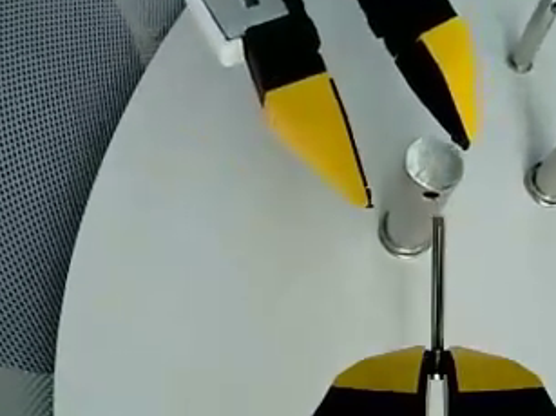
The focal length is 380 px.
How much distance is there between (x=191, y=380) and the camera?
15.6 cm

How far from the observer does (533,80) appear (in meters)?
0.20

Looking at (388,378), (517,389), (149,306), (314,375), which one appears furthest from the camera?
(149,306)

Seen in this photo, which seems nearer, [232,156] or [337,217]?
[337,217]

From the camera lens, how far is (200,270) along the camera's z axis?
0.578 feet

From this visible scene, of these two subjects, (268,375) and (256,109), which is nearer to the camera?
(268,375)

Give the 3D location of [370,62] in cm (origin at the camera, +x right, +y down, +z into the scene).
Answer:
(5.2, -8.8, 21.5)

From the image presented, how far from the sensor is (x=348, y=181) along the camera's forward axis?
0.12 meters

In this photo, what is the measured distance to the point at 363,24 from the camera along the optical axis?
0.756 feet

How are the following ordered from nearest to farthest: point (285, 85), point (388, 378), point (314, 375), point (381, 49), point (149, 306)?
point (388, 378) → point (285, 85) → point (314, 375) → point (149, 306) → point (381, 49)

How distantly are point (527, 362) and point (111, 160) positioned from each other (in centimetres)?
24.0

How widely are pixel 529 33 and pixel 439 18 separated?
0.374 feet

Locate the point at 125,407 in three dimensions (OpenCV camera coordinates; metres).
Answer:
(-0.081, 0.091, 0.155)

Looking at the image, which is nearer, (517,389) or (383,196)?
(517,389)

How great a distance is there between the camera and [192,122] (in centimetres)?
21.3

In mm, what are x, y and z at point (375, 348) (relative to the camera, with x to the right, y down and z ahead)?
(38, 59, 150)

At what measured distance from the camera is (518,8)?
0.23 m

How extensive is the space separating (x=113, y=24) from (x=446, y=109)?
24.7 centimetres

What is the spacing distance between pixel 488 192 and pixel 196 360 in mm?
161

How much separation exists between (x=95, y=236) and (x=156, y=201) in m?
0.04

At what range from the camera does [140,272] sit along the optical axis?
180 millimetres

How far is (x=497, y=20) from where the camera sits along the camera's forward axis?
22.2cm

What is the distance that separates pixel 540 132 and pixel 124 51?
0.961 feet
